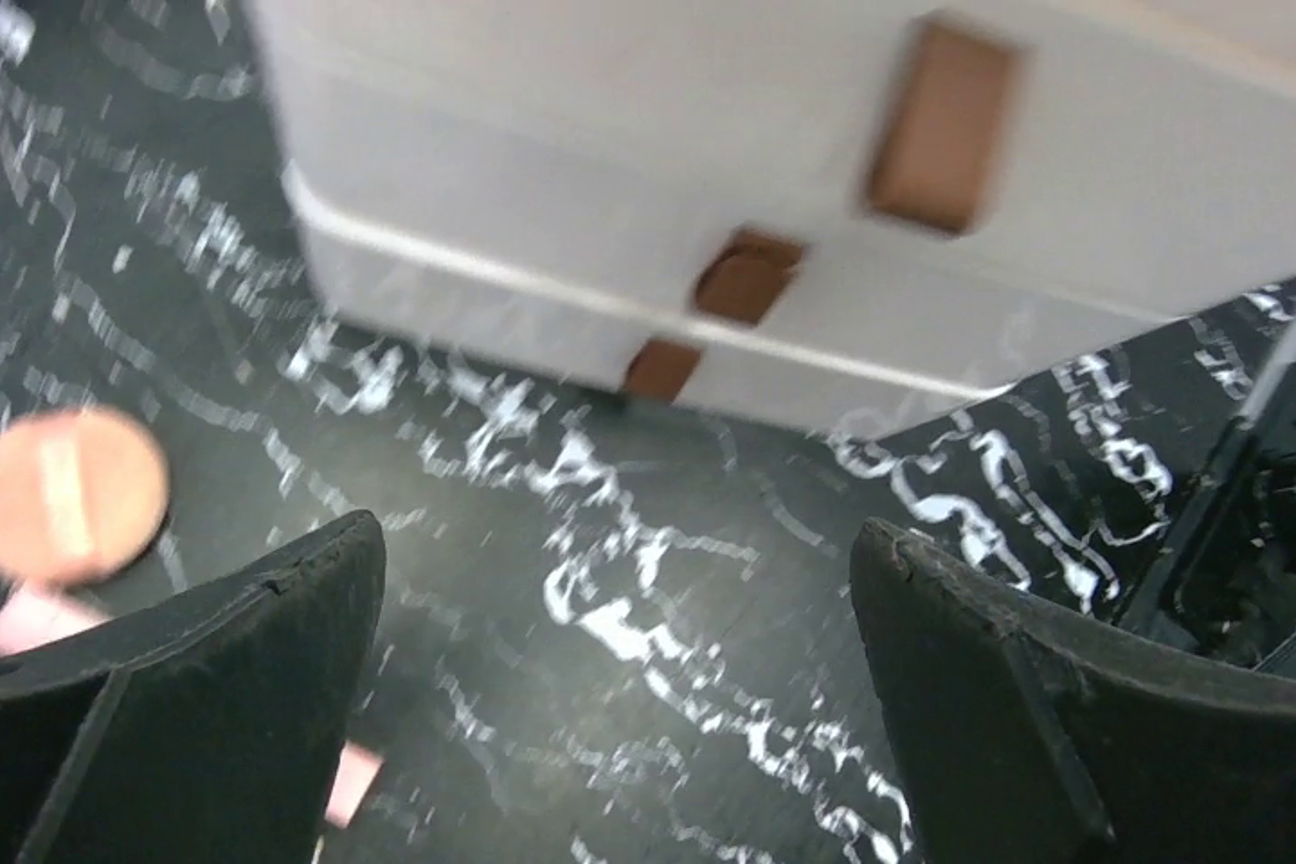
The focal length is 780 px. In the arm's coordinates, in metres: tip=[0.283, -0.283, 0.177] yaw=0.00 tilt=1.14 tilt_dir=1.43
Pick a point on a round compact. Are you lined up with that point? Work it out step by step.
Round compact: at (67, 486)
Spot straight below the gripper: (497, 583)
Error right in the picture ≈ -0.145 m
Error up in the picture ≈ 0.028 m
Picture right, in the arm's axes = (cos(yaw), sin(yaw)) = (cos(0.00), sin(0.00)) = (1.000, 0.000)
Picture up, in the arm's axes = (-sin(yaw), cos(yaw)) = (0.000, 1.000)
Move = error right × picture right + error up × picture up = -0.145 × (1.000, 0.000) + 0.028 × (0.000, 1.000) = (-0.145, 0.028) m
Target = tip + move = (0.283, -0.283) + (-0.145, 0.028) = (0.138, -0.255) m
Distance to move = √((-0.145)² + 0.028²) = 0.148 m
Lined up (within 0.02 m)? 0.148 ≥ 0.02, so no
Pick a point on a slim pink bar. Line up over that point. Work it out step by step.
Slim pink bar: at (40, 616)
Spot straight below the gripper: (497, 583)
Error right in the picture ≈ -0.147 m
Error up in the picture ≈ -0.014 m
Picture right, in the arm's axes = (cos(yaw), sin(yaw)) = (cos(0.00), sin(0.00)) = (1.000, 0.000)
Picture up, in the arm's axes = (-sin(yaw), cos(yaw)) = (0.000, 1.000)
Move = error right × picture right + error up × picture up = -0.147 × (1.000, 0.000) + (-0.014) × (0.000, 1.000) = (-0.147, -0.014) m
Target = tip + move = (0.283, -0.283) + (-0.147, -0.014) = (0.136, -0.297) m
Distance to move = √((-0.147)² + (-0.014)²) = 0.148 m
Already lined up (within 0.02 m)? 0.148 ≥ 0.02, so no
